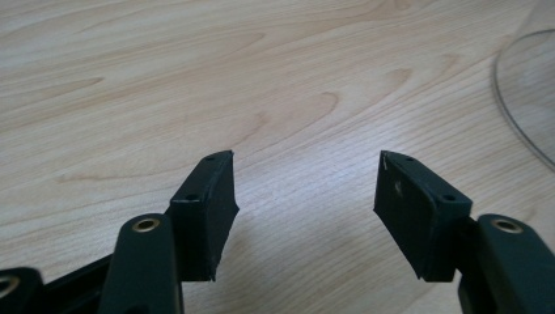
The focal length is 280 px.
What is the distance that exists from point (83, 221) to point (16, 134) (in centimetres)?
6.2

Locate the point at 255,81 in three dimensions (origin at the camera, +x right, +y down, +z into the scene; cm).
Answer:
(-1.2, -4.2, 15.9)

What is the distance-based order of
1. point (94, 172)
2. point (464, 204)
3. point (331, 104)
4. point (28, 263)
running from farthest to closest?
point (331, 104), point (94, 172), point (28, 263), point (464, 204)

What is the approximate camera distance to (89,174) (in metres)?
0.13

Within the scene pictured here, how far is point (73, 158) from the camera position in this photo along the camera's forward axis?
0.427 ft

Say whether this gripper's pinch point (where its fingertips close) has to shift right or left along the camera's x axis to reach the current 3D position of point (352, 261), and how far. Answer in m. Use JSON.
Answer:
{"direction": "right", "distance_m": 0.020}

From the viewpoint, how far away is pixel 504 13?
0.20 meters

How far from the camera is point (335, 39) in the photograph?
18.0cm

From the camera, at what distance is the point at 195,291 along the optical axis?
10.4 cm

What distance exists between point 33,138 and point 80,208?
4.9 cm

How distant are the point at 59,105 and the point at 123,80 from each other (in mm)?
34

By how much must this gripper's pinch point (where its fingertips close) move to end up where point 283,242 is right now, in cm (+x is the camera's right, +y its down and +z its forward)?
(-0.8, 2.8, 0.3)

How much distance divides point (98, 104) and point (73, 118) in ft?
0.04

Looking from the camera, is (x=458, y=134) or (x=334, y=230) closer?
(x=334, y=230)

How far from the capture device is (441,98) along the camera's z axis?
0.519 feet

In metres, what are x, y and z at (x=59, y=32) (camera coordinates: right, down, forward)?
(-0.134, -0.077, 0.174)

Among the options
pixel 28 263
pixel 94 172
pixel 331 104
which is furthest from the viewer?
pixel 331 104

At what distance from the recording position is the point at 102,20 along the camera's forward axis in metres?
0.18

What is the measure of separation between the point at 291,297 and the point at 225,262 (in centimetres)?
2.8

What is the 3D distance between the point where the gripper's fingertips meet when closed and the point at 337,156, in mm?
31

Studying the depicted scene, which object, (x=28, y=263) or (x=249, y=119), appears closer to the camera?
(x=28, y=263)

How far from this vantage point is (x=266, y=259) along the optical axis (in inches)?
4.41

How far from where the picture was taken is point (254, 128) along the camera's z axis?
0.470 ft

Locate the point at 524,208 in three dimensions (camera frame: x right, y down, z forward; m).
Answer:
(0.111, 0.023, 0.126)

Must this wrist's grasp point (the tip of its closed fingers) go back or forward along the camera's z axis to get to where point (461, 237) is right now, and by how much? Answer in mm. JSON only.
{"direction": "back", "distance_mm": 45}

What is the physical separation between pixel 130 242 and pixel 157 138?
86 mm

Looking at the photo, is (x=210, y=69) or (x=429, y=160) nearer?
(x=429, y=160)
